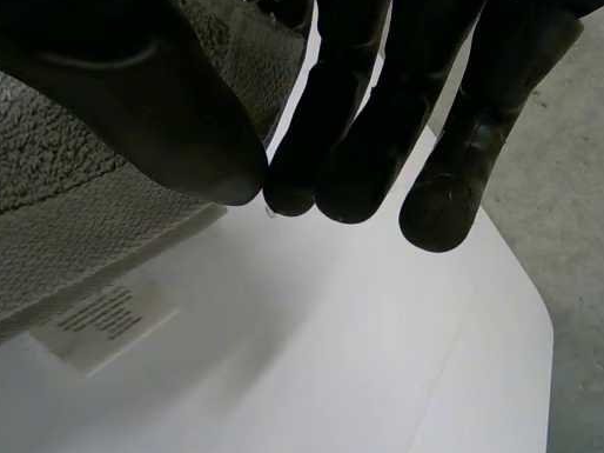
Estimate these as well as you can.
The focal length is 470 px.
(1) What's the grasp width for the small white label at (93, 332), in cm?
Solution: Approximately 2.2 centimetres.
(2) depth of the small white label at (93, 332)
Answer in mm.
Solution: That's 153 millimetres.
